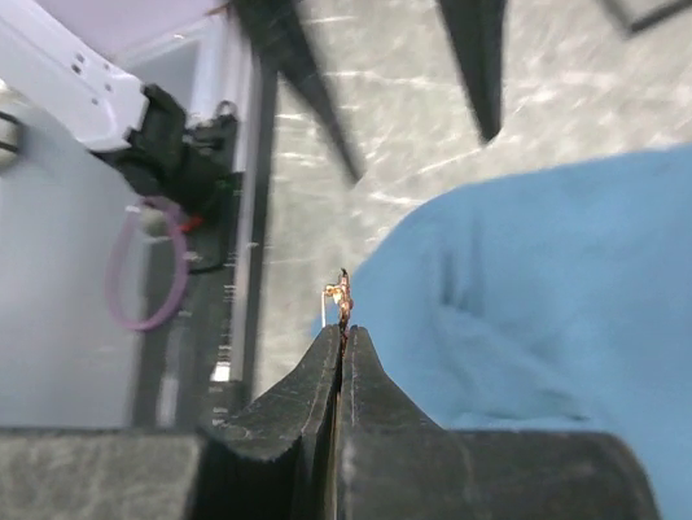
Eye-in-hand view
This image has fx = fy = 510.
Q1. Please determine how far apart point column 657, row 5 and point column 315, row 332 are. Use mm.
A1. 421 millimeters.

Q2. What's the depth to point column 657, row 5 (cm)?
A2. 44.1 centimeters.

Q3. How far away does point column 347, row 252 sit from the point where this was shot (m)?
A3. 0.493 meters.

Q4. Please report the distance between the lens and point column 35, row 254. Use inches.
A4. 28.1 inches.

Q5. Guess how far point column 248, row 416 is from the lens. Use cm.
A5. 8.4 centimeters.

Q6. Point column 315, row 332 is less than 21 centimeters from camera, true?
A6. No.

